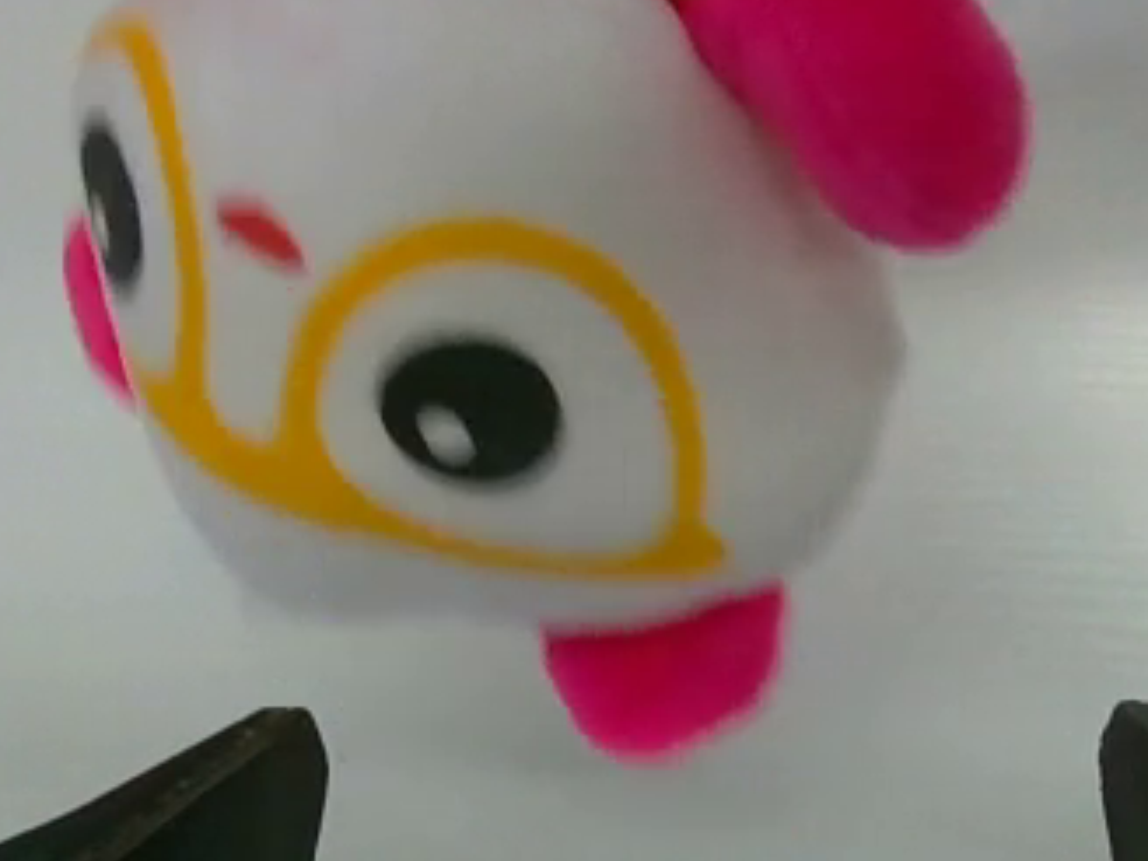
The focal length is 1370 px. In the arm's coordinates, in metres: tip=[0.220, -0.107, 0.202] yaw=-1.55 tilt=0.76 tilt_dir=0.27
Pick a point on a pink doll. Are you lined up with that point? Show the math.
Pink doll: at (512, 148)
Where the gripper would land, going straight down: (892, 540)
Error right in the picture: about -0.020 m
Error up in the picture: about 0.063 m
Picture right, in the arm's axes = (cos(yaw), sin(yaw)) = (cos(-1.55), sin(-1.55)) = (0.021, -1.000)
Picture up, in the arm's axes = (-sin(yaw), cos(yaw)) = (1.000, 0.021)
Move = error right * picture right + error up * picture up = -0.020 * (0.021, -1.000) + 0.063 * (1.000, 0.021) = (0.063, 0.021) m
Goal = tip + move = (0.220, -0.107) + (0.063, 0.021) = (0.283, -0.086) m
Distance to move = sqrt(0.063^2 + 0.021^2) = 0.066 m
Lined up (within 0.02 m)? 0.066 >= 0.02, so no
